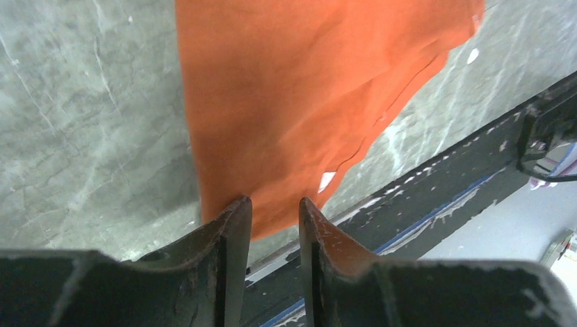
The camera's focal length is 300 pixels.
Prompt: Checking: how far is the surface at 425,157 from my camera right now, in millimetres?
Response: Around 241 millimetres.

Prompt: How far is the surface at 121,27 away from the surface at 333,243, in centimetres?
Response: I'd say 10.5 centimetres.

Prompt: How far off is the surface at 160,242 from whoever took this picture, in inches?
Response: Roughly 6.1 inches from the viewpoint.

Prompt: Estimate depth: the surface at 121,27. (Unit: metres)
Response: About 0.107 metres.

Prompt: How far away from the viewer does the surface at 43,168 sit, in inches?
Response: Approximately 4.5 inches.

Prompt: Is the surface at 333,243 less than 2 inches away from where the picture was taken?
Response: no

